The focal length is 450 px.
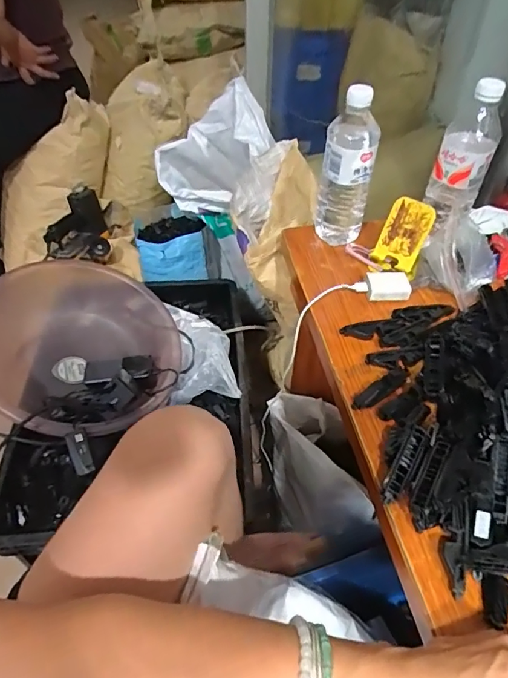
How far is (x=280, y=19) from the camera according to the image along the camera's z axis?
1.635 meters

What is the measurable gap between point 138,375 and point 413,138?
1.425 m

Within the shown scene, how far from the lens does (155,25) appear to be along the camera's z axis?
5.450ft

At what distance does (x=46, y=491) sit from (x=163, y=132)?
101.2cm

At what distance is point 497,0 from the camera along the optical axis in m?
1.304

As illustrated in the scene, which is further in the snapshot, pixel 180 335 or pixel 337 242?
pixel 180 335

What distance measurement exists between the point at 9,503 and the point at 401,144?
1694 millimetres

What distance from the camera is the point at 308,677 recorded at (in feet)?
0.919

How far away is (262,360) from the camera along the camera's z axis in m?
1.140

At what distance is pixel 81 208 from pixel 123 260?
0.184 meters

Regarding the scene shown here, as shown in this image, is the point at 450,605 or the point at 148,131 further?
the point at 148,131

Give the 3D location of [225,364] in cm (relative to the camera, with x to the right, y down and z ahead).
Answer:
(-5.4, 4.9, 85.8)

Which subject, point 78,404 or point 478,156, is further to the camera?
point 78,404

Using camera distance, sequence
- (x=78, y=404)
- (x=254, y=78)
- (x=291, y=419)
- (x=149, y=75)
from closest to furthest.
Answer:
(x=78, y=404), (x=291, y=419), (x=254, y=78), (x=149, y=75)

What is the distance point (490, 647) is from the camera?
28.6 centimetres

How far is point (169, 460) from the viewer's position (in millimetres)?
326

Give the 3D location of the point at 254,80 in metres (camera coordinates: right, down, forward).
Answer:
(0.001, -0.674, 1.168)

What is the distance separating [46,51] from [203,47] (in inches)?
26.67

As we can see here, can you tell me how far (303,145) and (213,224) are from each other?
3.590 ft

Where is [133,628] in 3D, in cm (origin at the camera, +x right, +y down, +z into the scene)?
(-7.2, 17.4, 27.1)

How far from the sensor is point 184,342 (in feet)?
3.057

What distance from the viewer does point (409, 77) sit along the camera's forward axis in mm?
1544

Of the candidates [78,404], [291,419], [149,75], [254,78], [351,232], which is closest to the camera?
[351,232]
